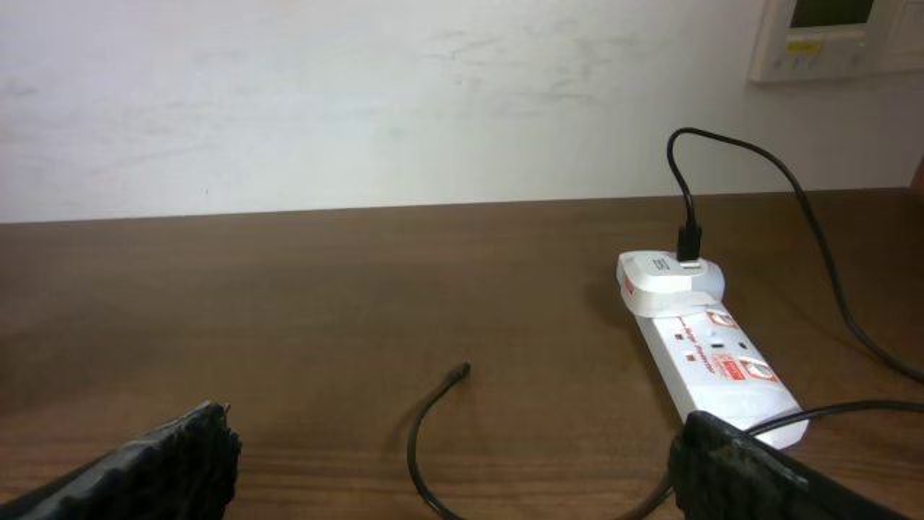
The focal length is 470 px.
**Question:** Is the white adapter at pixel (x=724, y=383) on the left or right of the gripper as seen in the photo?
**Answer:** right

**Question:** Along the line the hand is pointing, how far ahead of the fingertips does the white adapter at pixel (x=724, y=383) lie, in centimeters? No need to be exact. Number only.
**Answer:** 16

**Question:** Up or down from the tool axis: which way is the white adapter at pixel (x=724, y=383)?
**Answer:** down

